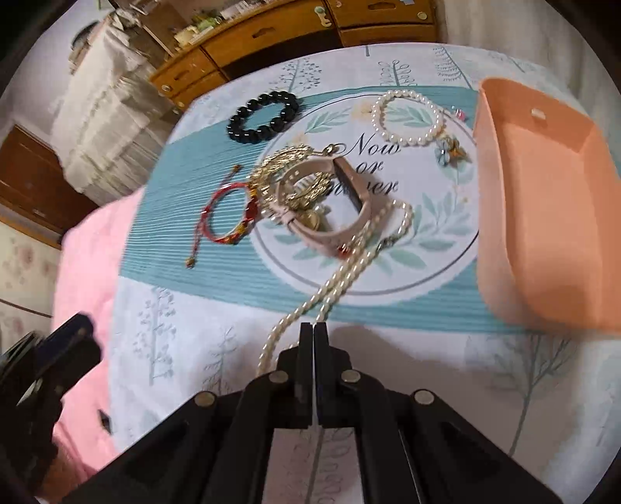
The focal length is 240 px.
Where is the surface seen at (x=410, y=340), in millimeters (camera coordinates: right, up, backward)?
(57, -43, -125)

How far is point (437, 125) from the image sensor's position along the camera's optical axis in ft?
0.500

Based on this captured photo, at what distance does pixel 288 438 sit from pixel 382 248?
0.143m

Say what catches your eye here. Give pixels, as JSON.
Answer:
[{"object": "peach box", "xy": [543, 217]}, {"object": "long pearl necklace", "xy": [342, 268]}]

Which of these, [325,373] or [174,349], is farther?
[174,349]

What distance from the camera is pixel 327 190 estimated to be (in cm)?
17.4

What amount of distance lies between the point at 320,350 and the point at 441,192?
0.428 feet

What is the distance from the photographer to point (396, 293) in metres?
0.136

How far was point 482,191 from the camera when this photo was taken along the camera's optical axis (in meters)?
0.122

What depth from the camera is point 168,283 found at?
212 mm

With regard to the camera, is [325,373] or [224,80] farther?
[224,80]

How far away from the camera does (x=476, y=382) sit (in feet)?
0.335

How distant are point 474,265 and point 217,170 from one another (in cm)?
25.6

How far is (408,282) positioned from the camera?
135 millimetres

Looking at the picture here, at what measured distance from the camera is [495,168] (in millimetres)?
92

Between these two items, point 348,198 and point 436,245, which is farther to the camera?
point 348,198

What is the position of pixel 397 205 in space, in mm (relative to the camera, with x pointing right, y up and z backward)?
(58, 41, -150)

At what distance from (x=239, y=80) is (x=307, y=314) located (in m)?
0.411
